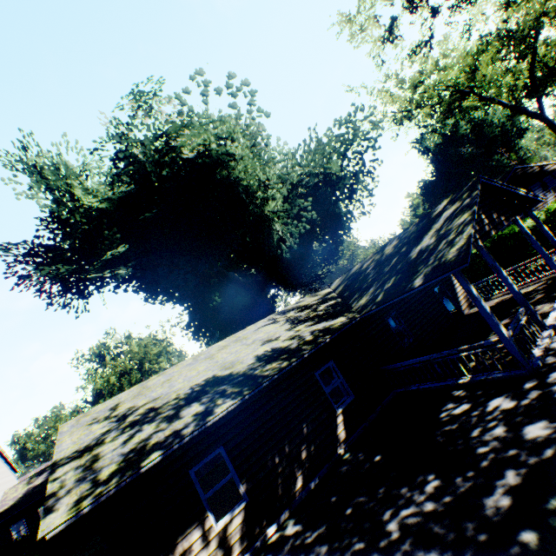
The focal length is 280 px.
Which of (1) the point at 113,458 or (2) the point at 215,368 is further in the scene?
(2) the point at 215,368

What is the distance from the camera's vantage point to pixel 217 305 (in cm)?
2702

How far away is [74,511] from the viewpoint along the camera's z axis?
17.5ft

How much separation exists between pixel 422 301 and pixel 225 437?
12.2 metres

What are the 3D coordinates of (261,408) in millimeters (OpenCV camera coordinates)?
(-545, 4203, 8938)

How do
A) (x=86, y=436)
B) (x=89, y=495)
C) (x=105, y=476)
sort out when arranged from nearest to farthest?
(x=89, y=495), (x=105, y=476), (x=86, y=436)

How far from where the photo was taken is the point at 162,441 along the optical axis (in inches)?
265

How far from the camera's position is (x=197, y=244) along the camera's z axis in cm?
2277

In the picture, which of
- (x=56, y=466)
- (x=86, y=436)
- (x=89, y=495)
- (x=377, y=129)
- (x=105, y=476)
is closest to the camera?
(x=89, y=495)

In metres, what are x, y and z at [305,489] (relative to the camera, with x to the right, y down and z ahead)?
(0.83, 6.38, 8.39)

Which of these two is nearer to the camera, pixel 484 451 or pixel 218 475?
pixel 484 451

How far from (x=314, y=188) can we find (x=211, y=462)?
68.3 feet

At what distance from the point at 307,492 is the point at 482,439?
5068 millimetres

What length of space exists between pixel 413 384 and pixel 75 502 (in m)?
10.7

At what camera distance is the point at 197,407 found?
7.92 m

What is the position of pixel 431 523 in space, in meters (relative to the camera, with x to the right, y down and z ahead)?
(2.90, 4.65, 5.27)

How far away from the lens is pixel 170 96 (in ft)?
71.5

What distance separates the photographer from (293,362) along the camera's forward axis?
343 inches

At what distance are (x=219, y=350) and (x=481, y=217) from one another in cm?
1234

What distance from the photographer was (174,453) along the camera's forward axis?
7441mm

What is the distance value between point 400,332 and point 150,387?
17968mm

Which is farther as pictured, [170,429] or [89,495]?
[170,429]

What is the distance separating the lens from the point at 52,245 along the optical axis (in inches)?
768
